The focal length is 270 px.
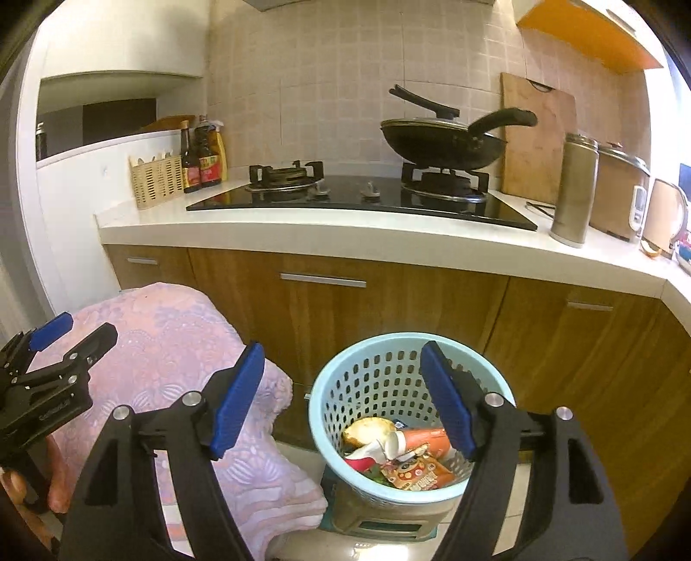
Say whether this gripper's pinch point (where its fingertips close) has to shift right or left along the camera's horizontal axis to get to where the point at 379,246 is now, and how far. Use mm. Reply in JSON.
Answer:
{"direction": "right", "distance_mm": 49}

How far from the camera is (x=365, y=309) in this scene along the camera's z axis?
17.54 inches

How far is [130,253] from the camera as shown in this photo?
1.731ft

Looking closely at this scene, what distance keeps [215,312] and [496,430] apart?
400 mm

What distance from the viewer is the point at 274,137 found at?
87.8 cm

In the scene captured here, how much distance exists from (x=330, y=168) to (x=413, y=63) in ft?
1.636

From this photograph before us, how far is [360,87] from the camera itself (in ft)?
2.395

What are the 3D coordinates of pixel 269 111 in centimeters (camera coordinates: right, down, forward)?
(-28.3, -63.7, 82.9)

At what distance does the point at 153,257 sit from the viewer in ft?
1.678

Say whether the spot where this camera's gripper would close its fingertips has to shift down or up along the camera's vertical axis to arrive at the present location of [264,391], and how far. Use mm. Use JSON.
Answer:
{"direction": "down", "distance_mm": 106}

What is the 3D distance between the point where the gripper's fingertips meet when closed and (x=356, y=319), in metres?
0.333

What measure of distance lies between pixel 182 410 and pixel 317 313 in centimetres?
40.9

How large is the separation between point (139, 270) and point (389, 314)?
2.086 ft

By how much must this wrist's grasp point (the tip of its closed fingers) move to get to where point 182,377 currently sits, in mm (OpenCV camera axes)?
(-190, 77, 125)

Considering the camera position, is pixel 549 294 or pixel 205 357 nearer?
pixel 205 357

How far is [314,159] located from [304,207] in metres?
0.537

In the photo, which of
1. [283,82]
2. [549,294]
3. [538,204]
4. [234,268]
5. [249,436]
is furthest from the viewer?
[283,82]

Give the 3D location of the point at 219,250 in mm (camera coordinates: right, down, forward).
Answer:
(-233, -55, 454)

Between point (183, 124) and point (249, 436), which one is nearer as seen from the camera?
point (249, 436)

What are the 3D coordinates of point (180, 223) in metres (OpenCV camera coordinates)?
(-0.314, -0.109, 0.431)

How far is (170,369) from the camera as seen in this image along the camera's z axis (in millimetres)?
262

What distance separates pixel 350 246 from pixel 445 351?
22.2cm

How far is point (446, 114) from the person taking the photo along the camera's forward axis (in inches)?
19.80

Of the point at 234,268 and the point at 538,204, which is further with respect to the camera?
the point at 538,204

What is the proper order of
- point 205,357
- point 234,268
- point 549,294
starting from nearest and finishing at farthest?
point 205,357 < point 549,294 < point 234,268

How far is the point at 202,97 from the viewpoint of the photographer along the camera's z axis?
809mm

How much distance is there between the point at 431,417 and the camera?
44.1 cm
